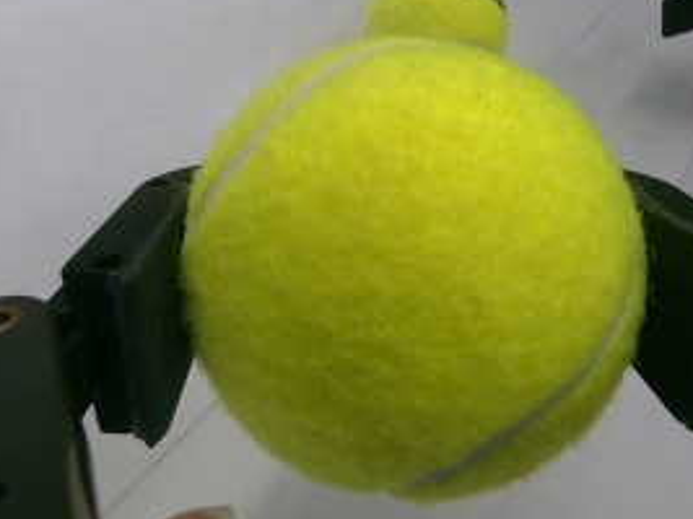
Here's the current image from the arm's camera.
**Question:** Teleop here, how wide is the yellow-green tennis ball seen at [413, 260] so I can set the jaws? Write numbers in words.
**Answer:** Seven centimetres

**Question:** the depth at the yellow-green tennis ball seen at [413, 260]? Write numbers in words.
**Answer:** Seven centimetres

